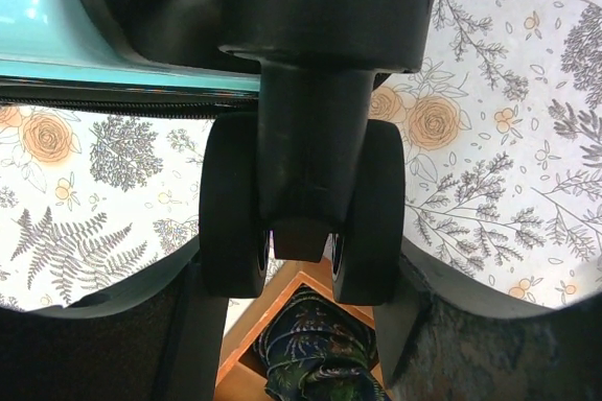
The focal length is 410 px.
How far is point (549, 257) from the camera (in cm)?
32.0
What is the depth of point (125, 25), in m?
0.078
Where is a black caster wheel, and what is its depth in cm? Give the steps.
Location: (367, 248)
Endpoints: (349, 210), (403, 217)
Size in pixels = √((403 - 349)² + (217 - 210)²) = 54 px
Real size ≈ 1.4 cm
Distance from the camera = focal length × real size / size in pixels = 410 × 1.4 / 54 = 10.6 cm
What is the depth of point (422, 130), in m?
0.299
